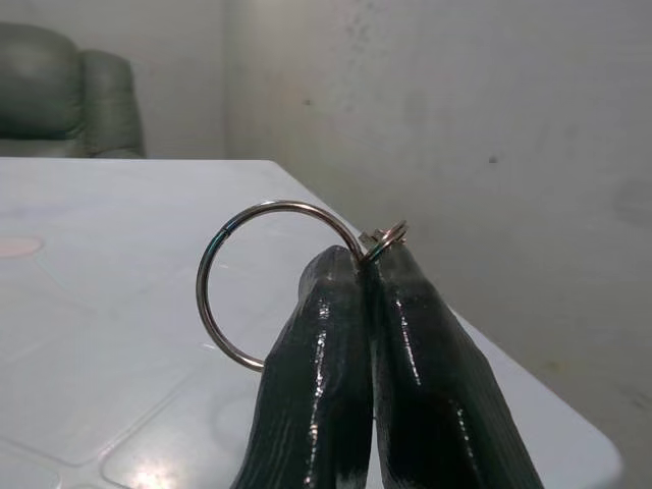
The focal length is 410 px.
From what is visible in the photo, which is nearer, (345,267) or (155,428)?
(345,267)

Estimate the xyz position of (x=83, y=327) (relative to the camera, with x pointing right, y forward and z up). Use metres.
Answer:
(-0.180, 0.309, -0.065)

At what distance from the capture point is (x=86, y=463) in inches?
8.26

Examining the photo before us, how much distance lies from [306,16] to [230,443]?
87.7 centimetres

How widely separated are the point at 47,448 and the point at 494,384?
0.242 m

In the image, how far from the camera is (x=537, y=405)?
27.1 cm

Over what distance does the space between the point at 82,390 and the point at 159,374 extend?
0.144 ft

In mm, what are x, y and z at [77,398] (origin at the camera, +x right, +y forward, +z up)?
(-146, 246, -94)

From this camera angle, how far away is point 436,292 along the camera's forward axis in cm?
7.5

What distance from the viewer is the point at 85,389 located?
0.253 meters

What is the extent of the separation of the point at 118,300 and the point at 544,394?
332 mm

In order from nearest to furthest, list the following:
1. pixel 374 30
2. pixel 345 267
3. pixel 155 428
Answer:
pixel 345 267 → pixel 155 428 → pixel 374 30

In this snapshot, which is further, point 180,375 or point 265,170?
point 265,170

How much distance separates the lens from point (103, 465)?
8.24 inches

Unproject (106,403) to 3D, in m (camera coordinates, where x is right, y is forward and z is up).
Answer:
(-0.128, 0.244, -0.097)

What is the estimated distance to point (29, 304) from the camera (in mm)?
330

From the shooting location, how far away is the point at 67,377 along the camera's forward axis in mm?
261

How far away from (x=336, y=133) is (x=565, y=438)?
26.98 inches

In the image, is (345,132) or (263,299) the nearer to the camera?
(263,299)

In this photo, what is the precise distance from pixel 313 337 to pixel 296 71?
96.0 cm

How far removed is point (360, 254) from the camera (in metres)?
0.098

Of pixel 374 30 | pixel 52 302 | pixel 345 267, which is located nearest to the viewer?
pixel 345 267

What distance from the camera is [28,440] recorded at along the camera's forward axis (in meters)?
0.219
